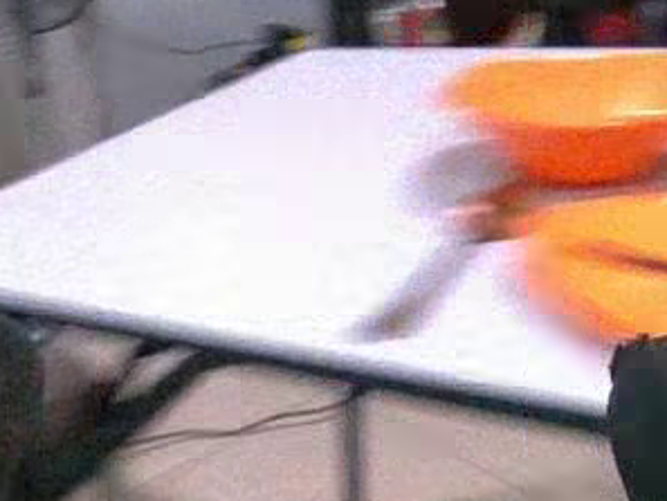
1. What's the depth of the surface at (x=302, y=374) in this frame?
approximately 43 centimeters
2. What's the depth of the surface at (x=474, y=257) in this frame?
approximately 51 centimeters
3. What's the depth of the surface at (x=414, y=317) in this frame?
approximately 46 centimeters
